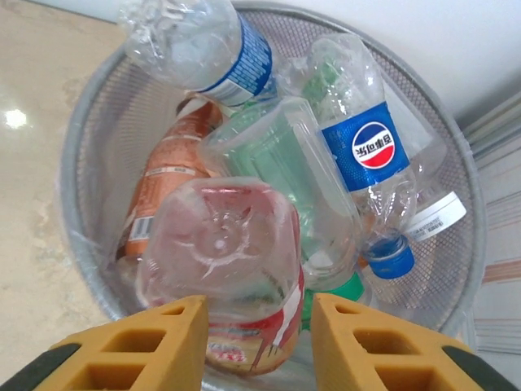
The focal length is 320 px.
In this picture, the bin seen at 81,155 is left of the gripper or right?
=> left
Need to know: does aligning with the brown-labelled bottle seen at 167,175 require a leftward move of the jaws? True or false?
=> True.
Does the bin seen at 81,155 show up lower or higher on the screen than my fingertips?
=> Higher.
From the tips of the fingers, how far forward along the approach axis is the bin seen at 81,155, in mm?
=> 90
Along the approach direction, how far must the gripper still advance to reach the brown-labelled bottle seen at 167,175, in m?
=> 0.11
